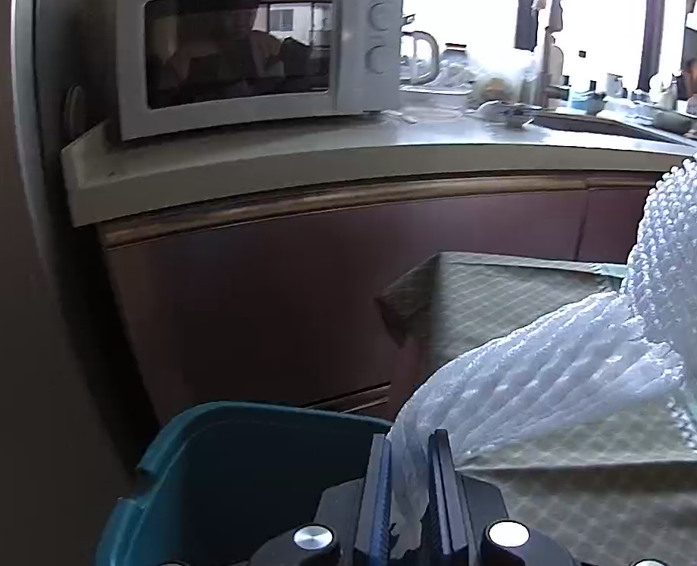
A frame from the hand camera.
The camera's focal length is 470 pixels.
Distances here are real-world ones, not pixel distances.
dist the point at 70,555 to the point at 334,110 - 78.1 centimetres.
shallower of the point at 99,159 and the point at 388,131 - The point at 99,159.
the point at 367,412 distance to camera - 73.0 centimetres.
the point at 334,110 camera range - 69.2 centimetres.
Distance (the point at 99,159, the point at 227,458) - 42.6 centimetres.
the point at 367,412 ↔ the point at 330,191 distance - 36.8 centimetres.
